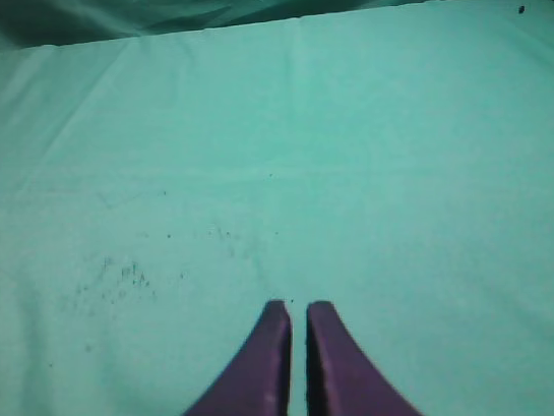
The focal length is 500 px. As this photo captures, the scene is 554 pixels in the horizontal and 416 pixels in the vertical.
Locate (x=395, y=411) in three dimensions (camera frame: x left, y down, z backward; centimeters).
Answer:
(-1.7, 2.9, -7.3)

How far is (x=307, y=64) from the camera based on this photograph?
0.549 meters

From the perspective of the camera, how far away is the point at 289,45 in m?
0.600

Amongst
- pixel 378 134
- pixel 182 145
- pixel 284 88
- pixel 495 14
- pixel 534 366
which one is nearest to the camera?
pixel 534 366

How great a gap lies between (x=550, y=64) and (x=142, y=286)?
412 millimetres

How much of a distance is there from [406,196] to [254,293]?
13.0 centimetres

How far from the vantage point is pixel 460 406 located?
0.239 meters

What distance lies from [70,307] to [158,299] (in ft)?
0.190

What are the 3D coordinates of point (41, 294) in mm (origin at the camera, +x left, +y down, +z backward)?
(158, 58, -348)

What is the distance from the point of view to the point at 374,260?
0.316m

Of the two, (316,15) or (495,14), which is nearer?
(495,14)

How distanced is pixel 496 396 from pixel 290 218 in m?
0.176

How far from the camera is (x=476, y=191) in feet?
1.140

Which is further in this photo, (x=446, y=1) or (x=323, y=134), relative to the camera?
(x=446, y=1)

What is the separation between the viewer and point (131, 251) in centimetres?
36.5

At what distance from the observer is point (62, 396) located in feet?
0.933

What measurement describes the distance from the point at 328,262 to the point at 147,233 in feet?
0.464

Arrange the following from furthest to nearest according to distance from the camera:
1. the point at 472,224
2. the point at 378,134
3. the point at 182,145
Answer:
the point at 182,145 → the point at 378,134 → the point at 472,224

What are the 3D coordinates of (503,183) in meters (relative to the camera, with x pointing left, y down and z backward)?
(-0.161, -0.017, -0.349)

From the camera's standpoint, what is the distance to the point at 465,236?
31.8cm

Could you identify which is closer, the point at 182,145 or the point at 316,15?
the point at 182,145

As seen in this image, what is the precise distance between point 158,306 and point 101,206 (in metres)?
0.130

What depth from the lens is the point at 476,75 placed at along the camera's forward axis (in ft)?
1.531
